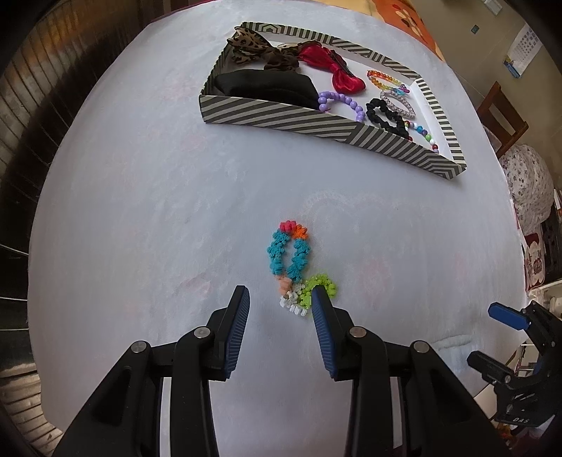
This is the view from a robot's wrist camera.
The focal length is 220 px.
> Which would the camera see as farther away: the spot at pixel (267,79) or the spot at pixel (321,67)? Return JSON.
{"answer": "spot at pixel (321,67)"}
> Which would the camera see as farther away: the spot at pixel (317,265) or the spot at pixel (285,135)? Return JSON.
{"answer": "spot at pixel (285,135)"}
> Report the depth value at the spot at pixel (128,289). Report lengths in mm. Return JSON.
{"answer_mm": 134}
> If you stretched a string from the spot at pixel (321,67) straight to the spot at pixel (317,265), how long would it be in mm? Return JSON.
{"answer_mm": 271}
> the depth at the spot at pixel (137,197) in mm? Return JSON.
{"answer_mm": 153}
